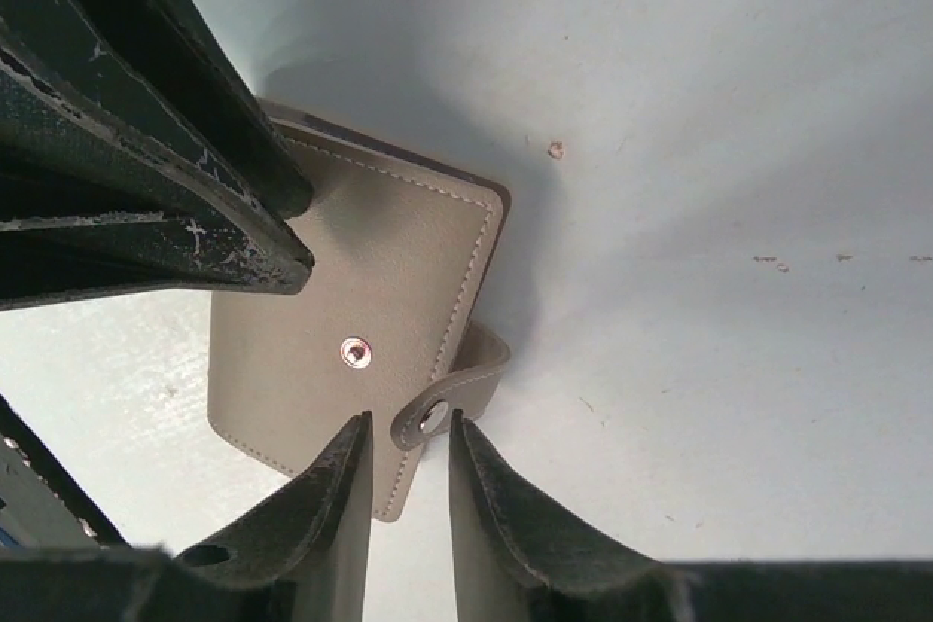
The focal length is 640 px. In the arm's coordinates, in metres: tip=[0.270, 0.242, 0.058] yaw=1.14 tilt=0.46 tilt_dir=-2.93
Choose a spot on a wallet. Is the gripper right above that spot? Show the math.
Wallet: pixel (372, 345)
Where the gripper would land: (434, 375)
Offset right in the picture ≈ -0.018 m
Offset up in the picture ≈ 0.005 m
Picture right, in the arm's axes = (cos(yaw), sin(yaw)) = (cos(1.14), sin(1.14)) = (0.418, 0.909)
Picture up, in the arm's axes = (-sin(yaw), cos(yaw)) = (-0.909, 0.418)
Move = offset right · picture right + offset up · picture up = -0.018 · (0.418, 0.909) + 0.005 · (-0.909, 0.418) = (-0.012, -0.014) m
Target = tip + move = (0.270, 0.242) + (-0.012, -0.014) = (0.258, 0.228) m
Distance to move = √((-0.012)² + (-0.014)²) = 0.018 m
Lined up (within 0.02 m)? 0.018 < 0.02, so yes
